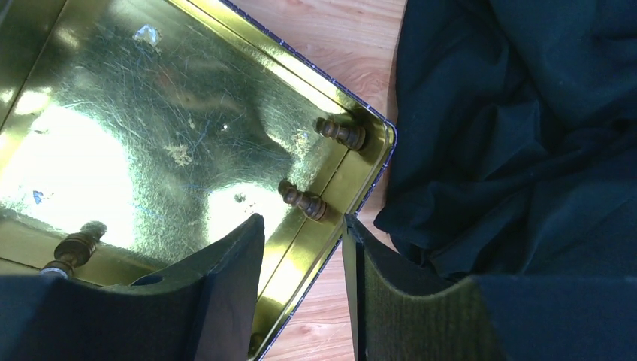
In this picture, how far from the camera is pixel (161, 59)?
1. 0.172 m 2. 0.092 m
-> 1
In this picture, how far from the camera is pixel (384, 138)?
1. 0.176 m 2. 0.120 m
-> 1
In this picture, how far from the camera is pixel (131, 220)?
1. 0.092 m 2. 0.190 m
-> 2
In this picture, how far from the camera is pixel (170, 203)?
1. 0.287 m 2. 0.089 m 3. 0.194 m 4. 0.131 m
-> 3
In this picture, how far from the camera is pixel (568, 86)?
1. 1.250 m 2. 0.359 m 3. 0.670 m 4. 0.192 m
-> 4
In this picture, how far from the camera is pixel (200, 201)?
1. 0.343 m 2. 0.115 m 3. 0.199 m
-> 3
